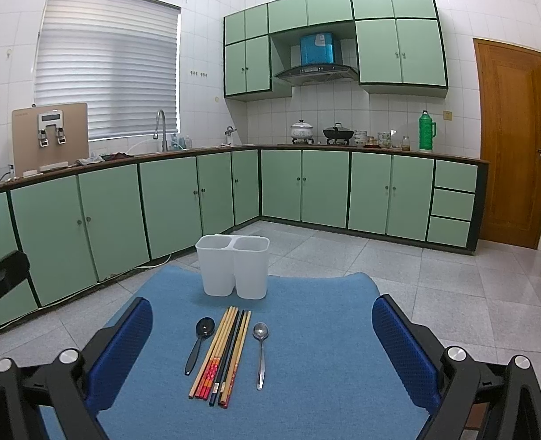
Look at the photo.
Prompt: Give me the depth of the spot at pixel 223,152. Roughly is fine.
Response: 2.3 m

Prompt: Tell me whether the spot at pixel 288,202 is closer to the camera than the spot at pixel 97,328.
Response: No

Prompt: Please determine whether the spot at pixel 199,4 is closer to the camera than the spot at pixel 313,435.
Response: No

